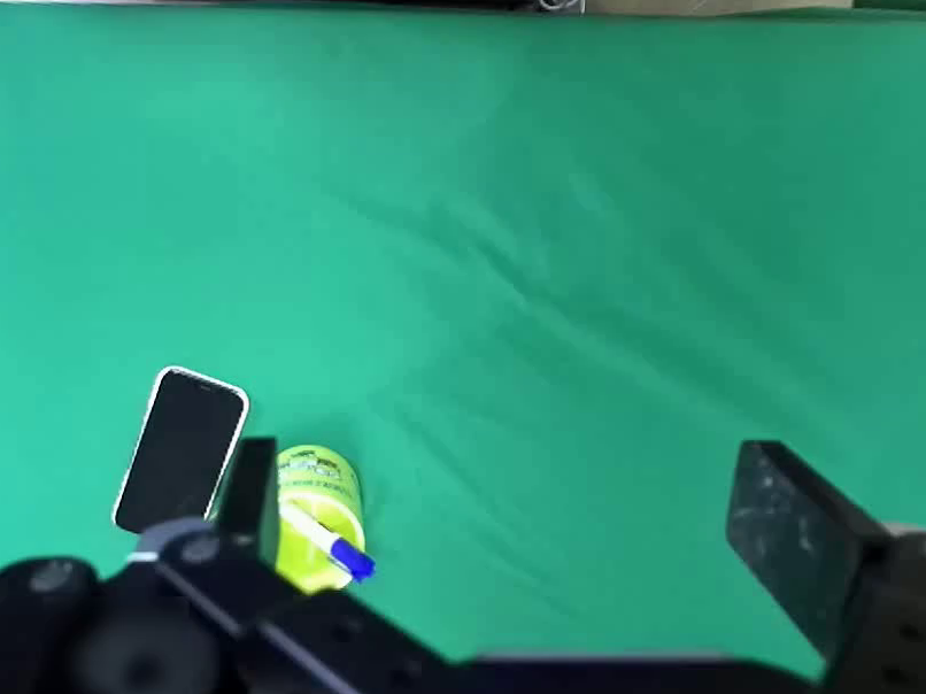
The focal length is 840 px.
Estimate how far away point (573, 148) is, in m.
0.626
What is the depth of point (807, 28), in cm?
60.4
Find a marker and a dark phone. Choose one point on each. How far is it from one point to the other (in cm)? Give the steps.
Marker: at (330, 542), depth ≈ 61.5 cm
Dark phone: at (197, 405), depth ≈ 67.3 cm
Difference in the image plane ≈ 14.6 cm
Depth difference = 67.3 − 61.5 = 5.8 cm
Distance = √(difference in the image plane² + depth difference²) = √(14.6² + 5.8²) = 15.7 cm
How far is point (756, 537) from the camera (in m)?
0.151
